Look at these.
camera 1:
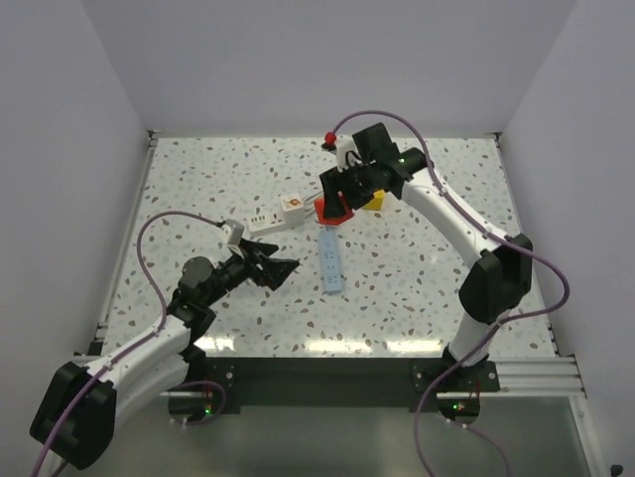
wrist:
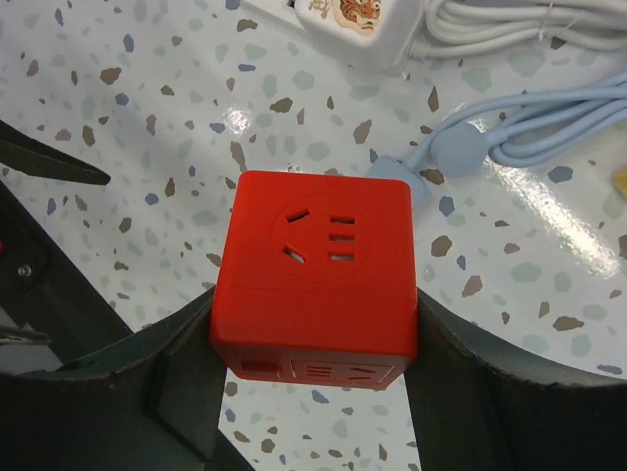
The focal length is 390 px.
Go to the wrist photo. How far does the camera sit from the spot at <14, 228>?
45.0 cm
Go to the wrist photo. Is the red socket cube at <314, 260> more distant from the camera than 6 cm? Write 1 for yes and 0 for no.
1
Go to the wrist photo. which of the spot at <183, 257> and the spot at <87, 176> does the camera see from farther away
The spot at <183, 257>
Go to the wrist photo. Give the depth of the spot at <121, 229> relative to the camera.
41.5 cm
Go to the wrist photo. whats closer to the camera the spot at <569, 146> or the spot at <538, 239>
The spot at <569, 146>
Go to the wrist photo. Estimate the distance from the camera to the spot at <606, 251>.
27.9 cm
